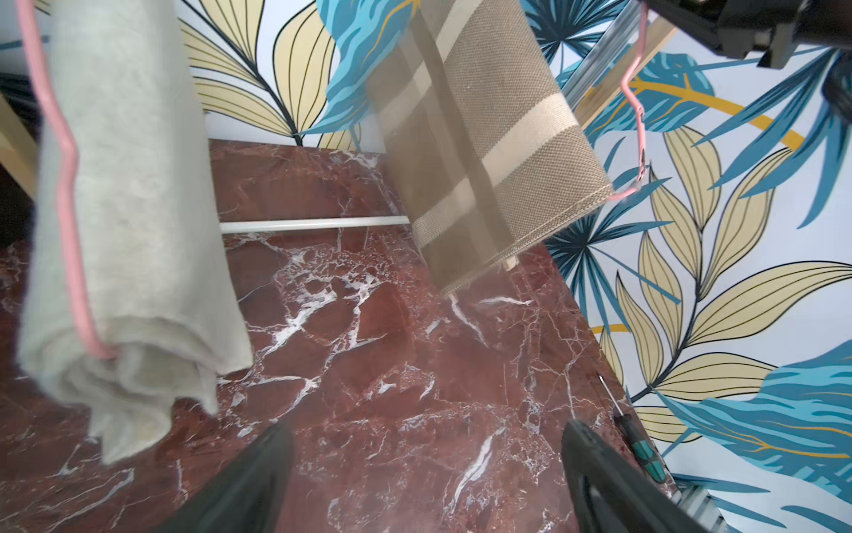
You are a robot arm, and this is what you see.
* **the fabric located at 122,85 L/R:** left
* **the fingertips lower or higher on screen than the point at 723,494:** higher
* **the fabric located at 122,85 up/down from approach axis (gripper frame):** up: 9.7cm
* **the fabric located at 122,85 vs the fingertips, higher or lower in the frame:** higher
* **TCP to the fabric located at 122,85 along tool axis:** 12.4cm
